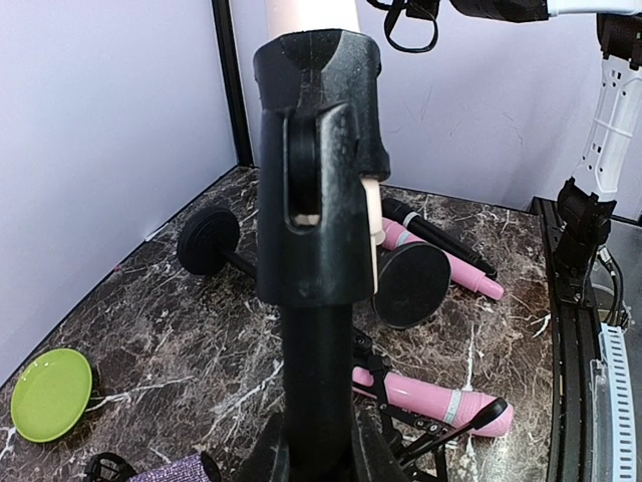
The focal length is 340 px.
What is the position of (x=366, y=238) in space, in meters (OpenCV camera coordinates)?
(0.011, -0.001, 0.069)

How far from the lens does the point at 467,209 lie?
61.8 cm

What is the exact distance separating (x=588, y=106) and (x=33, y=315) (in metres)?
1.072

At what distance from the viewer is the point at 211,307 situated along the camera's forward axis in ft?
1.562

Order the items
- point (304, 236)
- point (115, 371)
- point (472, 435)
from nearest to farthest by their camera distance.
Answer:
point (304, 236), point (472, 435), point (115, 371)

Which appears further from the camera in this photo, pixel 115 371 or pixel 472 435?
pixel 115 371

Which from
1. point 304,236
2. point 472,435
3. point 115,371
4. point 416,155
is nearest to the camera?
point 304,236

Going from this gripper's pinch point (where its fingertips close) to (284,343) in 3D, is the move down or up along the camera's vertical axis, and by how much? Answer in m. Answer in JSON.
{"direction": "up", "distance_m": 0.032}

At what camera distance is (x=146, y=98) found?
578mm

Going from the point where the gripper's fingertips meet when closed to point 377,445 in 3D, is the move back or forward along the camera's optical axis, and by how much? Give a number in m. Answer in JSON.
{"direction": "back", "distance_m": 0.023}

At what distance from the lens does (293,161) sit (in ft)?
0.211

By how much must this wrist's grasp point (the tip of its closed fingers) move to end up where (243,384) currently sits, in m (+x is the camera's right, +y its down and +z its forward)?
(-0.084, 0.112, 0.285)

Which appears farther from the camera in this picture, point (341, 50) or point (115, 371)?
point (115, 371)

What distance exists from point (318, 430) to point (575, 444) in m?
0.386

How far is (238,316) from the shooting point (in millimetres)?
460

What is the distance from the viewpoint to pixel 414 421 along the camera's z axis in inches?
10.13

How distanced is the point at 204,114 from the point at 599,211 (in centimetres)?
78.9

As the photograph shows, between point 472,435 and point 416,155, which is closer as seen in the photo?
point 472,435

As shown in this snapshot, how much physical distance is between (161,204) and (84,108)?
0.876ft

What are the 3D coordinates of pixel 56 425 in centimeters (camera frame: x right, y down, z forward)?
(-32.8, 23.4, 31.2)

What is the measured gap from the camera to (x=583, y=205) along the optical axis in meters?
0.375

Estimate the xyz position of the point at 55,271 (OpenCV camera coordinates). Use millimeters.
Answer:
(-436, 49, 470)

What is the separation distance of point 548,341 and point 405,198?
0.390m

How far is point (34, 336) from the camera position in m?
0.436

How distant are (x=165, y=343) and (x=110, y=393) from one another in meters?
0.104

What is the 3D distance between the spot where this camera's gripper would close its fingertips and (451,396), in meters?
0.267

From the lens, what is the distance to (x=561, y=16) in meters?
0.406
